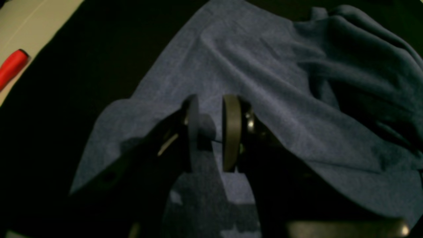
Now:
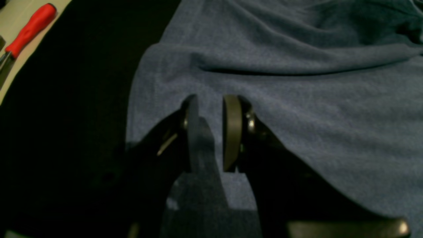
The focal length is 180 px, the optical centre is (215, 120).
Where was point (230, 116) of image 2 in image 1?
on the gripper
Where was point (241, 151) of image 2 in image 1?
on the gripper
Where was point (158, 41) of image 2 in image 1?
[128, 100]
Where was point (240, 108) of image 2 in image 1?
on the gripper
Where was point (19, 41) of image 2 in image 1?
out of view
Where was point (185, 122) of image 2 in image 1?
on the gripper
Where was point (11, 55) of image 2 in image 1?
out of view
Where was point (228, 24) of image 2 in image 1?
[210, 81]
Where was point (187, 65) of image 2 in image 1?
hidden
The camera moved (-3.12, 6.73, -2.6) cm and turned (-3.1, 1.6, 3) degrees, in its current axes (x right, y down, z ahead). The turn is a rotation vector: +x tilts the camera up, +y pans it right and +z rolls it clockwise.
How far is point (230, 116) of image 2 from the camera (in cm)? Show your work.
In image 1: it moves with the camera, so can't triangulate
Estimated depth ≈ 8.9 cm
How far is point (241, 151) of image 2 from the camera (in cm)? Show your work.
In image 1: it moves with the camera, so can't triangulate
Estimated depth ≈ 9.2 cm
